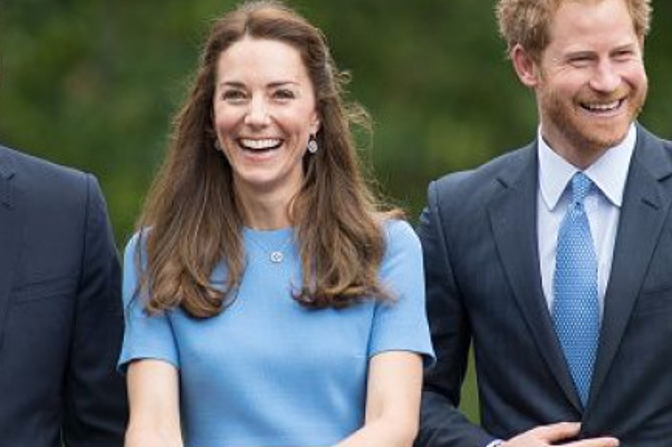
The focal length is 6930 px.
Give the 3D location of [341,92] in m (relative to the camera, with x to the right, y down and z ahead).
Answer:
(0.01, -0.26, 13.92)

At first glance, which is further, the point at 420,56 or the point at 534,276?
the point at 420,56

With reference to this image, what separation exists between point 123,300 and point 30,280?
7.5 inches

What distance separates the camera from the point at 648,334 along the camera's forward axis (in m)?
13.5

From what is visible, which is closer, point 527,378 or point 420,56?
point 527,378

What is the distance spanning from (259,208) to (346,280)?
441 mm

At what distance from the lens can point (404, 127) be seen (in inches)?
1217

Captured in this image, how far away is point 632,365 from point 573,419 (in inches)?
6.8

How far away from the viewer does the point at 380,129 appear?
3061 cm

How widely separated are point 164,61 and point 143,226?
618 inches

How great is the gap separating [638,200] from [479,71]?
60.1 feet

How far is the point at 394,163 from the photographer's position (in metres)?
30.5

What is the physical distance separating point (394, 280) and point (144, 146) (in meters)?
15.4

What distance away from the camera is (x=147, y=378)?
13.2 m

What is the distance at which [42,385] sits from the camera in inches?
548

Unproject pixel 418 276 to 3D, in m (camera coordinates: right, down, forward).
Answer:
(0.16, 0.10, 13.42)

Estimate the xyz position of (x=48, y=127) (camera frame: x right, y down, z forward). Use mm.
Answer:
(-1226, -410, 29587)

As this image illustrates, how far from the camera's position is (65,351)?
14.0 meters

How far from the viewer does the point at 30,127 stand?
97.2ft

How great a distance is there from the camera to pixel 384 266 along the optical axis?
1338cm

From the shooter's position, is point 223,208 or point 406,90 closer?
point 223,208
